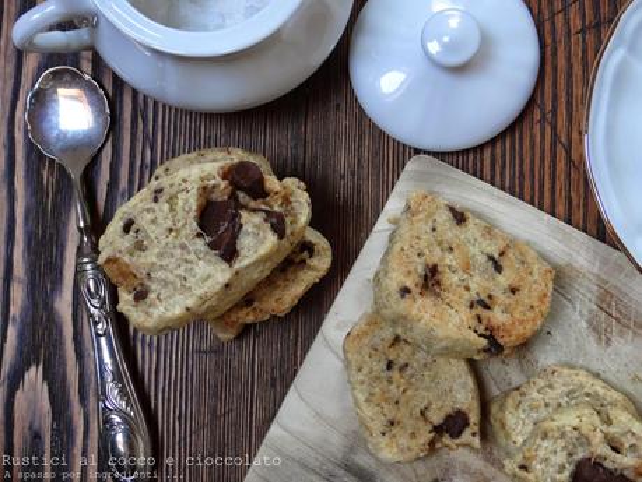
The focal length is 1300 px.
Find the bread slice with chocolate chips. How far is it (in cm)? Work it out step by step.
Pixel: (200, 242)
Edge pixels: (116, 284), (304, 186)
Span in the image = sqrt((304 - 116)^2 + (284 - 186)^2) = 212 px
True span: about 6.2 cm
Depth = focal length * true span / span in the image = 1300 * 6.2 / 212 = 38.0 cm
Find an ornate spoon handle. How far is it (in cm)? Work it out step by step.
Pixel: (112, 376)
Edge pixels: (81, 222), (132, 479)
Span in the image = sqrt((132 - 81)^2 + (479 - 222)^2) = 262 px
True span: about 8.3 cm
Depth = focal length * true span / span in the image = 1300 * 8.3 / 262 = 41.2 cm
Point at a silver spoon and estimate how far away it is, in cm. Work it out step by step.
Pixel: (73, 148)
Edge pixels: (59, 67), (132, 478)
Span in the image = sqrt((132 - 59)^2 + (478 - 67)^2) = 417 px
True span: about 13.2 cm
Depth = focal length * true span / span in the image = 1300 * 13.2 / 417 = 41.2 cm
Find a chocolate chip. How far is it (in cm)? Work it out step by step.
Pixel: (221, 228)
Edge pixels: (217, 201), (228, 263)
Span in the image = sqrt((228 - 217)^2 + (263 - 201)^2) = 63 px
True span: about 1.8 cm
Depth = focal length * true span / span in the image = 1300 * 1.8 / 63 = 37.1 cm
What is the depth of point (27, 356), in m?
0.418
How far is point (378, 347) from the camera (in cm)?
39.6
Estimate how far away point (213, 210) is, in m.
0.381
